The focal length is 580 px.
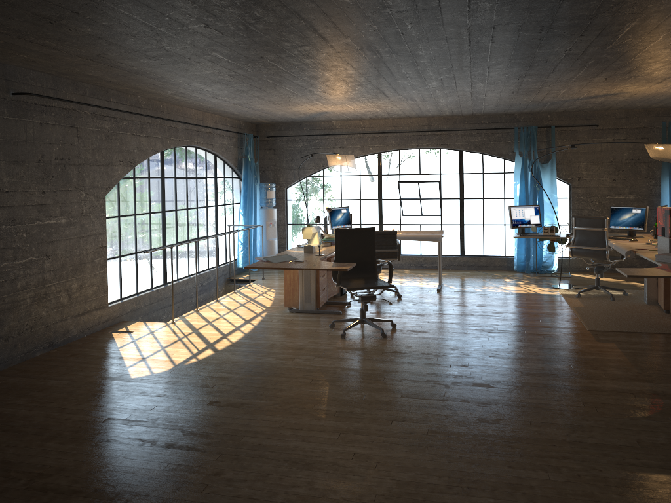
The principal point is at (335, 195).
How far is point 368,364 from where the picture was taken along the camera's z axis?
472 centimetres

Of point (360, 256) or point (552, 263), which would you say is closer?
point (360, 256)

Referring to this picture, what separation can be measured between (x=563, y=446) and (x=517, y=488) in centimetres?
58

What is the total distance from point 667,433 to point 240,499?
2465mm

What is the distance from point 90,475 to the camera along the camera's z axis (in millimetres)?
2994

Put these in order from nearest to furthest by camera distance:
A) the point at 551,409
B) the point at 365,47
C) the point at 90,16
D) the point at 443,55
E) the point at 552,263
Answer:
the point at 90,16 → the point at 551,409 → the point at 365,47 → the point at 443,55 → the point at 552,263

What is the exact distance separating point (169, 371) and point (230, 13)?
2.85 meters

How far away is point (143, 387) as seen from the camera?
428 centimetres

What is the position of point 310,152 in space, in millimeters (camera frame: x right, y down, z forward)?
(-426, -747, 10033)

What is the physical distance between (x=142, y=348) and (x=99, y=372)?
69cm

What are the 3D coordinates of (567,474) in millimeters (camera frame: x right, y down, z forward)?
(1174, 1416, 2932)

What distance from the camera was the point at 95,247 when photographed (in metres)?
5.90

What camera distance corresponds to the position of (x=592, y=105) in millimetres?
8230

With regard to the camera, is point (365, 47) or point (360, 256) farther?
point (360, 256)

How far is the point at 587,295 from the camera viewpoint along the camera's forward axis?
7294 millimetres

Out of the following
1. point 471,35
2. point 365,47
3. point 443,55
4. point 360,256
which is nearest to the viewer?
point 471,35

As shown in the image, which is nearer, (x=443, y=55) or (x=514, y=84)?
(x=443, y=55)

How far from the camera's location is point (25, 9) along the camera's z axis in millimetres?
3308

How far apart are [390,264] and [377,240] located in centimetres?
160

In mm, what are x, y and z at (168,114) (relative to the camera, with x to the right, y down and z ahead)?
(-2115, -1028, 7335)

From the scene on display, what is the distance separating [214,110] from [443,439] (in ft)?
19.5

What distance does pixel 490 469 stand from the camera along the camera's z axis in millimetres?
2997

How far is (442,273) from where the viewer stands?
916 cm
